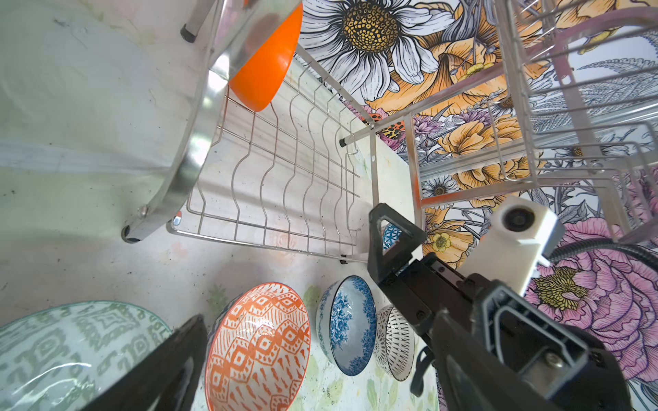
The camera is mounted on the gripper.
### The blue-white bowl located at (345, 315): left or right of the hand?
Right.

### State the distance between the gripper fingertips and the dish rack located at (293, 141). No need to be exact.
327 millimeters.

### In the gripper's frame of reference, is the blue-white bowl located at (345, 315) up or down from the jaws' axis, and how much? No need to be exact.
Down: 244 millimeters.

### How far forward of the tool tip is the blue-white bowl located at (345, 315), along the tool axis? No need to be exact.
196 millimeters.

